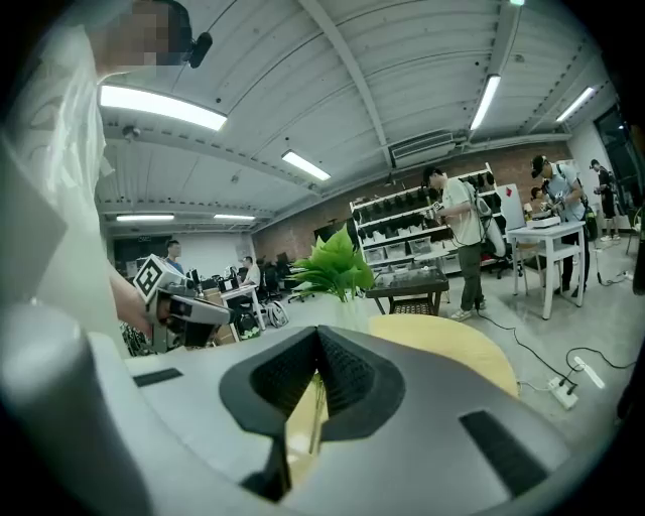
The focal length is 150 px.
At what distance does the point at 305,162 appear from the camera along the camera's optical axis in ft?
7.51

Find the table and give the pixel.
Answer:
[453,343]

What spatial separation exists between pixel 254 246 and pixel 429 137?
6.36 metres

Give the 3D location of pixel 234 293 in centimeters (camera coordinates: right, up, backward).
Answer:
(-125.8, -58.2, -200.9)

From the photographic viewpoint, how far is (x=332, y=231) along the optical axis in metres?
3.93

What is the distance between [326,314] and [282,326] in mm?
772

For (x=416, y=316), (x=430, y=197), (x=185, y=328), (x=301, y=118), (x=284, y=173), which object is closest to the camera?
(x=185, y=328)

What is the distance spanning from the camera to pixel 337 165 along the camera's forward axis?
3.20m

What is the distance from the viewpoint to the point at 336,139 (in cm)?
229.3

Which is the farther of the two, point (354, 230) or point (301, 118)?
point (354, 230)

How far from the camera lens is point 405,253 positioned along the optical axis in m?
2.82

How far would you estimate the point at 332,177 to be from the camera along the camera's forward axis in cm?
367.3

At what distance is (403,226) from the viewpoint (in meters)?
2.81

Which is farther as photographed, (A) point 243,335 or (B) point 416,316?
(A) point 243,335

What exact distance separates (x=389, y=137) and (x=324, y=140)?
129.0 cm

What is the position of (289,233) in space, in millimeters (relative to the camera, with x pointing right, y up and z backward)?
(-1029, 687, -4974)

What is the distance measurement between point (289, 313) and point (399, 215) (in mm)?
2997

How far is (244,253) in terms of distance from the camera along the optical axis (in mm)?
5335
